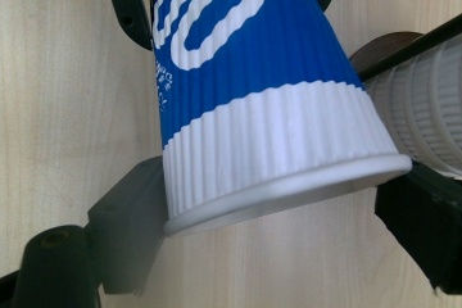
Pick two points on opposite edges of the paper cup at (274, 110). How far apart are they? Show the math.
Physical size ≈ 5.0 cm
Edge pixels: (161, 118), (371, 104)
Size in pixels = sqrt((371 - 161)^2 + (118 - 104)^2) = 210 px
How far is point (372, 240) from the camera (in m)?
0.19
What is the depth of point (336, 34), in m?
0.18
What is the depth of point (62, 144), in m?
0.16
